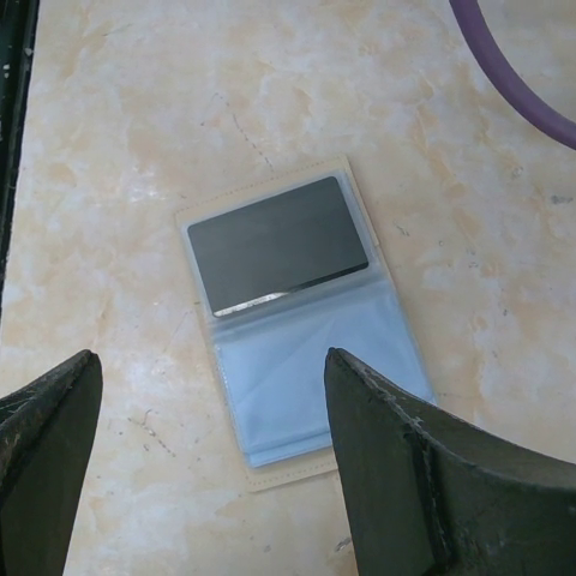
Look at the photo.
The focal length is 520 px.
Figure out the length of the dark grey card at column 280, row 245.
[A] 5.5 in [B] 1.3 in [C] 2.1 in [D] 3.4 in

[D]

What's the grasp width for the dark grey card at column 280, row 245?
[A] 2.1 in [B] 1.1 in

[A]

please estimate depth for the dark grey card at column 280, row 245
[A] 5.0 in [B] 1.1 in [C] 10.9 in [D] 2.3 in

[C]

